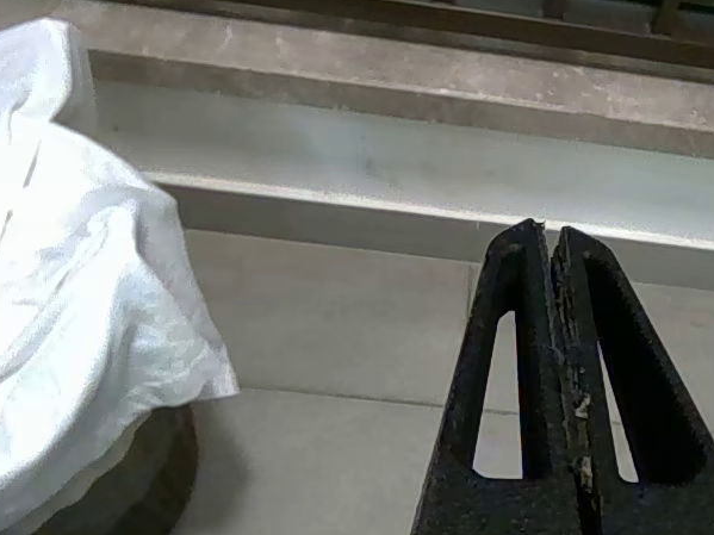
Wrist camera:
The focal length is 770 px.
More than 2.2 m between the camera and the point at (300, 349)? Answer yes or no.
no
